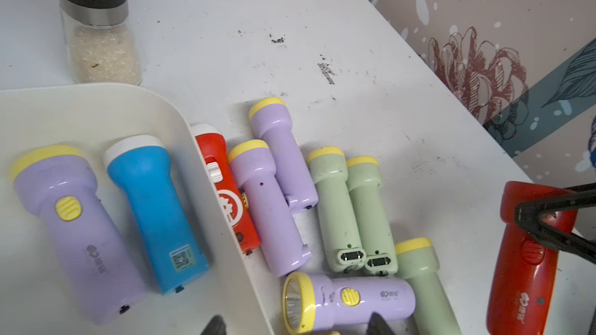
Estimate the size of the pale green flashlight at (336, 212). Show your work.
Physical size ~ 12.0 cm
Opposite edges: (322, 147), (349, 271)
Size in the image = sqrt((349 - 322)**2 + (271 - 147)**2) = 127 px
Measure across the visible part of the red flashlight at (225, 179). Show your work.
Physical size ~ 11.4 cm
Opposite edges: (203, 124), (253, 248)
Size in the image = sqrt((253 - 203)**2 + (248 - 124)**2) = 134 px
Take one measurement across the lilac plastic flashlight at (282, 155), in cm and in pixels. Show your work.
Physical size ~ 12.2 cm
Opposite edges: (262, 99), (302, 210)
Size in the image = sqrt((302 - 262)**2 + (210 - 99)**2) = 118 px
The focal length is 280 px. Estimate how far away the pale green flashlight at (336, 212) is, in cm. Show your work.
Depth = focal length * physical size / size in the image = 280 * 12.0 / 127 = 26.5 cm
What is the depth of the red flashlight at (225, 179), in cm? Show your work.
Depth = focal length * physical size / size in the image = 280 * 11.4 / 134 = 23.8 cm
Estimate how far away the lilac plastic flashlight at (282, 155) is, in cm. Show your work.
Depth = focal length * physical size / size in the image = 280 * 12.2 / 118 = 28.9 cm
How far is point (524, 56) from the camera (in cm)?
52.8
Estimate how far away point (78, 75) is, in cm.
26.9
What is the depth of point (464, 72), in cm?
61.8
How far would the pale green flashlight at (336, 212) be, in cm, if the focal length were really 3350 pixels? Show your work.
Depth = focal length * physical size / size in the image = 3350 * 12.0 / 127 = 316.5 cm
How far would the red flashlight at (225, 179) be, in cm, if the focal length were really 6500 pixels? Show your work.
Depth = focal length * physical size / size in the image = 6500 * 11.4 / 134 = 553.0 cm
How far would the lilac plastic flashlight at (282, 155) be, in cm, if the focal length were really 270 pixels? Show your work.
Depth = focal length * physical size / size in the image = 270 * 12.2 / 118 = 27.9 cm
